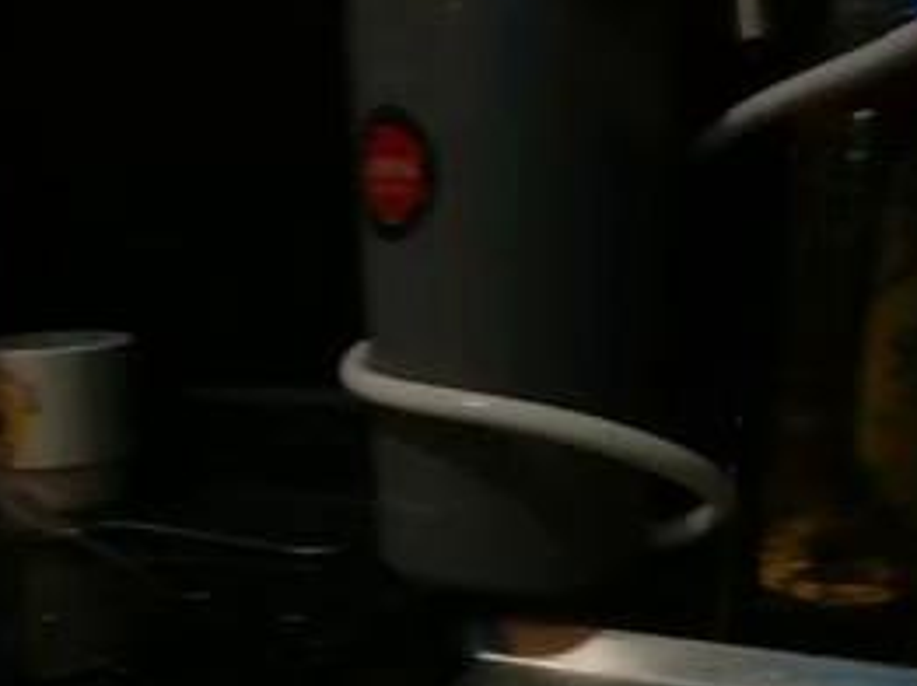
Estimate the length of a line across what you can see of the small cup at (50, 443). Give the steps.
Physical span ≈ 8.6 cm
Opposite edges: (50, 334), (50, 512)
Span in pixels = 512 − 334 = 178 px
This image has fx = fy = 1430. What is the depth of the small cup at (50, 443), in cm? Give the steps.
Depth = focal length × physical span ÷ span in pixels = 1430 × 8.6 ÷ 178 = 69.1 cm
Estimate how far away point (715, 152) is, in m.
0.508
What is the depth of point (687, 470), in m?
0.498
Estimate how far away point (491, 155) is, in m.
0.492
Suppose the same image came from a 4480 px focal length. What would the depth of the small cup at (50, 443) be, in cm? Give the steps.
Depth = focal length × physical span ÷ span in pixels = 4480 × 8.6 ÷ 178 = 216.4 cm
